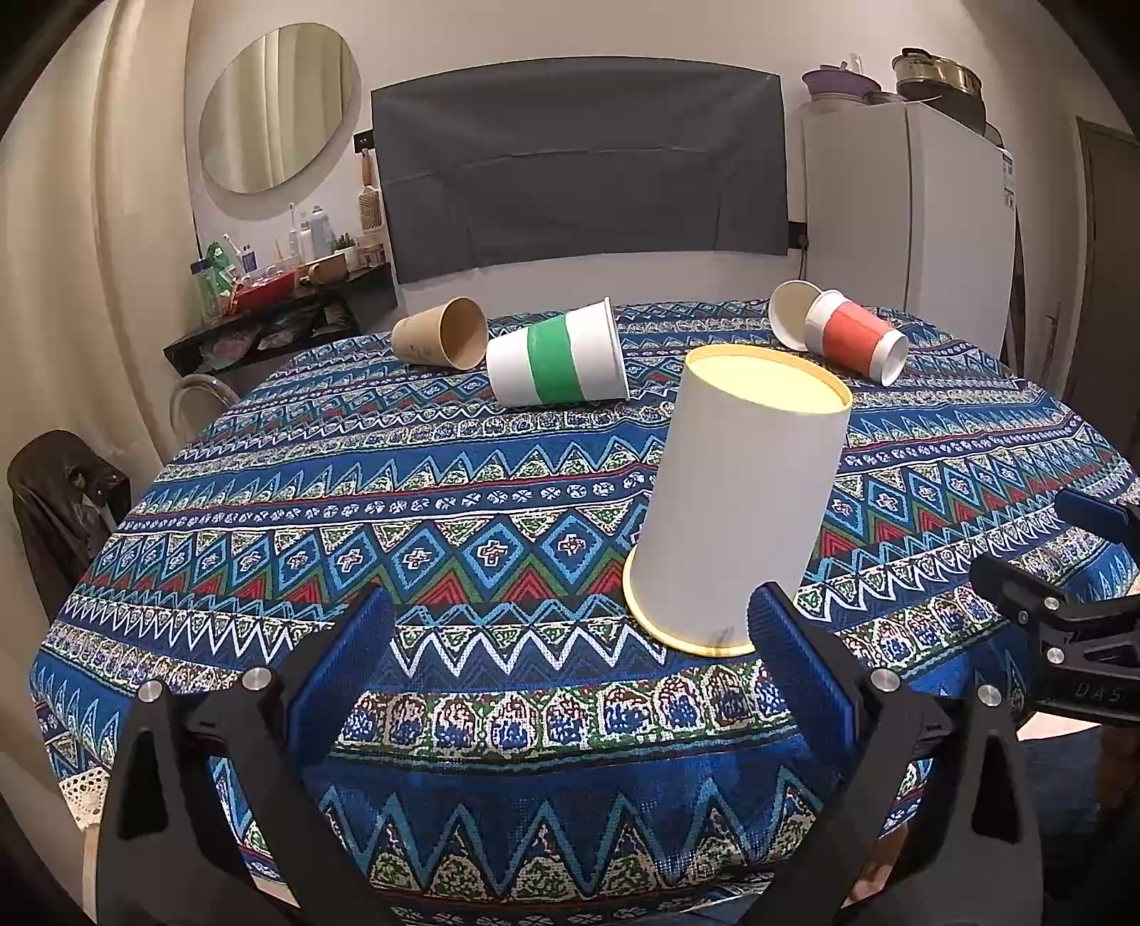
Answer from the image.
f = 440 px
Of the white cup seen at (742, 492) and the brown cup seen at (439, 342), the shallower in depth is the white cup.
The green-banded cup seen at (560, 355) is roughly 6.0 centimeters across.
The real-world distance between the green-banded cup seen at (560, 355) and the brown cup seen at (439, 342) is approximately 15.0 centimeters.
